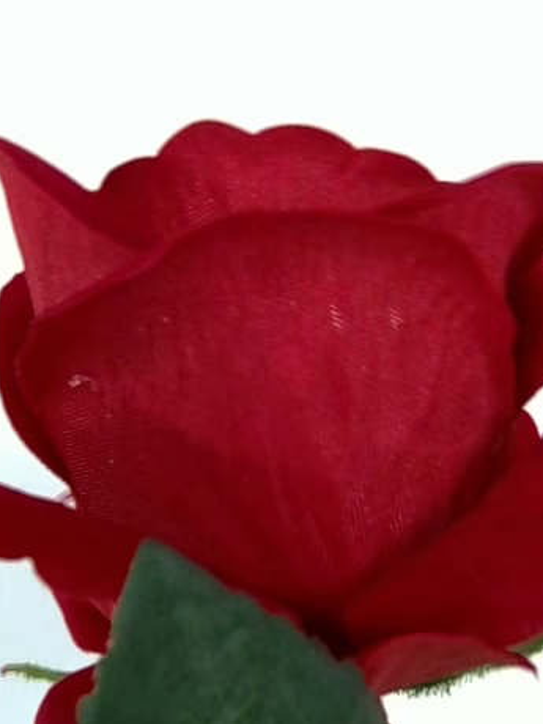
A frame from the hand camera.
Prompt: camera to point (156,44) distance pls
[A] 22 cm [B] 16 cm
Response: A

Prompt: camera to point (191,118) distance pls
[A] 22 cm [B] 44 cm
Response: A

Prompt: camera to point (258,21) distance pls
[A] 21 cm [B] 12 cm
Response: A

